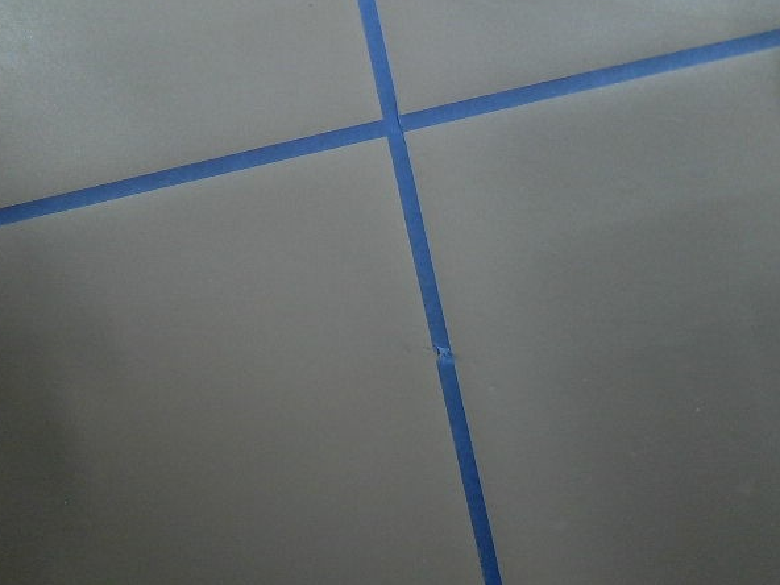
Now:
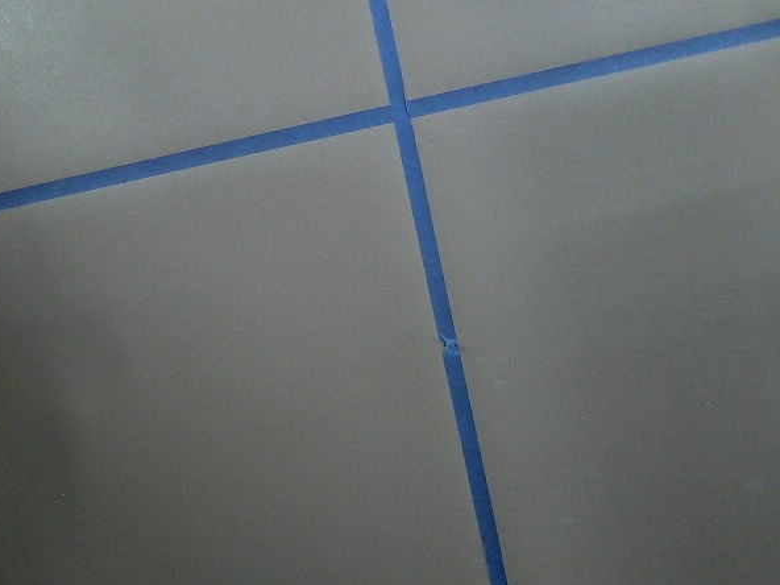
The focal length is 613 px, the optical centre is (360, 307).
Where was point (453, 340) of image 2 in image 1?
[447, 349]
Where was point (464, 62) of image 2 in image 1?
[455, 77]
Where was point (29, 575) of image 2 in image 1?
[32, 582]
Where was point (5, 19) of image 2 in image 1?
[7, 38]
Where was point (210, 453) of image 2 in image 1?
[209, 462]
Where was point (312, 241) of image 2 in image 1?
[308, 253]
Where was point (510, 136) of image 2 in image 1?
[501, 148]
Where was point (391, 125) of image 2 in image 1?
[385, 139]
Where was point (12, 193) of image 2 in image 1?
[14, 207]
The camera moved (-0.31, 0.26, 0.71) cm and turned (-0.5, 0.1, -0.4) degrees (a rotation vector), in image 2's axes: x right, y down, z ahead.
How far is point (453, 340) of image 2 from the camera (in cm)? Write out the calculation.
Match in image 1: (447, 349)
Lens distortion: small
Without the rotation = (447, 349) rotated by (0.5, -0.1, 0.4) degrees = (446, 344)
Shift in x = 446 - 453 = -7 px, too small to triangulate
Depth ≈ 34.8 cm
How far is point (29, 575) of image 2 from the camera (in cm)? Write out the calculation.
Match in image 1: (32, 582)
Lens distortion: small
Without the rotation = (32, 582) rotated by (0.5, -0.1, 0.4) degrees = (30, 574)
Shift in x = 30 - 29 = 1 px, too small to triangulate
Depth ≈ 36.1 cm
